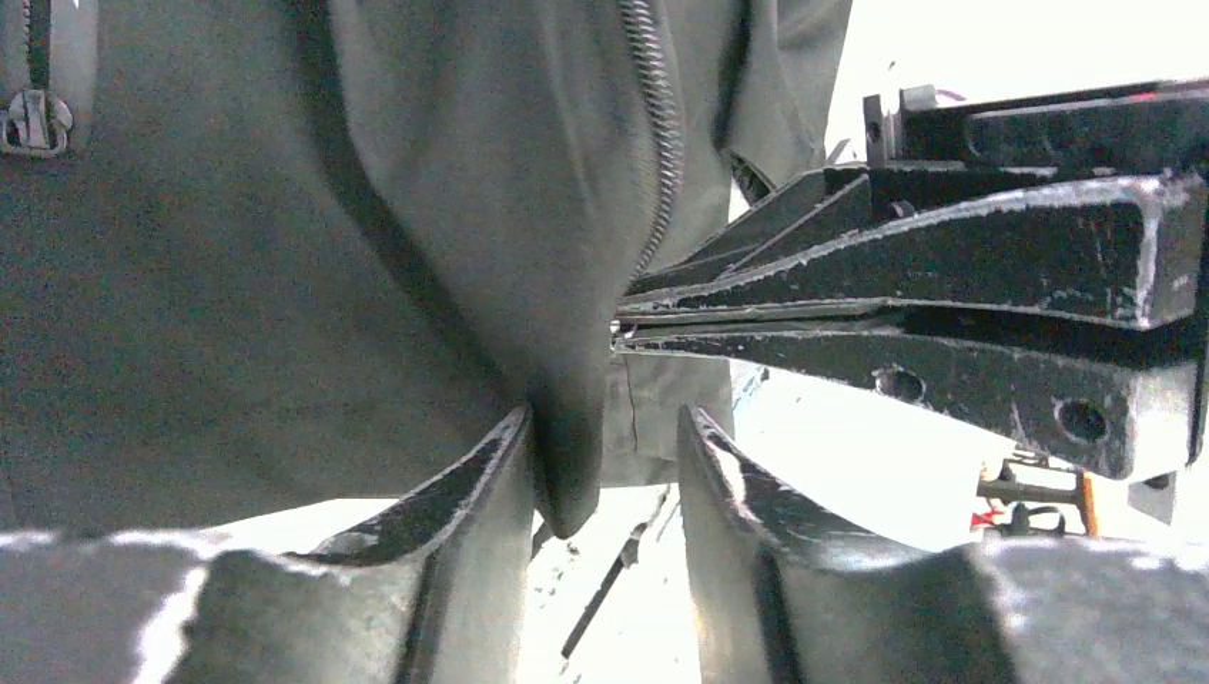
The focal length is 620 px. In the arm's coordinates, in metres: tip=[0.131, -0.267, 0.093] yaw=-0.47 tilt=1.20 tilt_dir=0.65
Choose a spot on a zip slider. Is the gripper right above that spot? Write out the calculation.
Zip slider: pixel (36, 121)
Going straight down, the gripper lands at: (599, 420)
Offset right in the picture ≈ -0.101 m
Offset up in the picture ≈ 0.061 m
Picture right, in the arm's axes = (cos(yaw), sin(yaw)) = (cos(-0.47), sin(-0.47)) = (0.892, -0.453)
Picture up, in the arm's axes = (-sin(yaw), cos(yaw)) = (0.453, 0.892)
Move = offset right × picture right + offset up × picture up = -0.101 × (0.892, -0.453) + 0.061 × (0.453, 0.892) = (-0.062, 0.100) m
New position = tip + move = (0.131, -0.267) + (-0.062, 0.100) = (0.069, -0.167) m
Distance to move = √((-0.062)² + 0.100²) = 0.118 m
Lined up (within 0.02 m)? 0.118 ≥ 0.02, so no
